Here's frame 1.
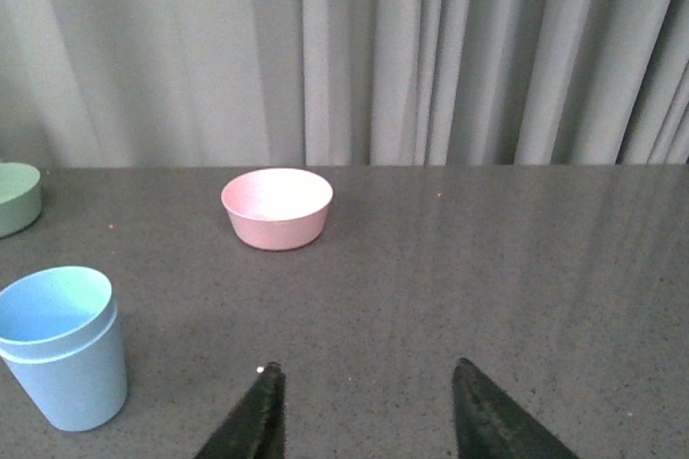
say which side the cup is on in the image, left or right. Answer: left
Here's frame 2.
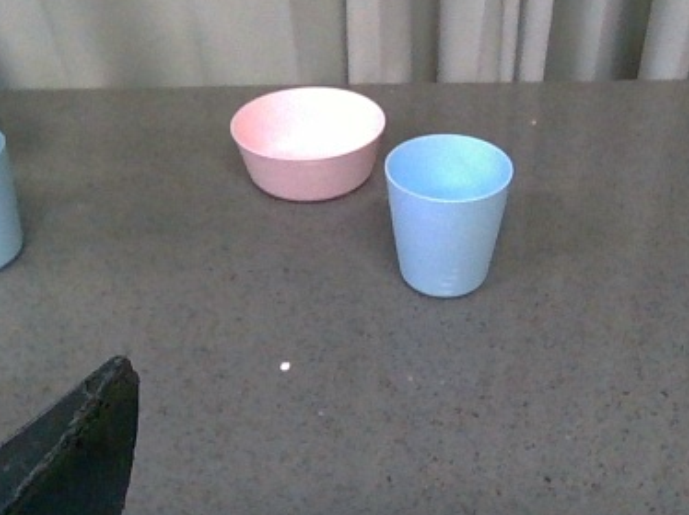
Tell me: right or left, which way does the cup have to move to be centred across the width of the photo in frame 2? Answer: left
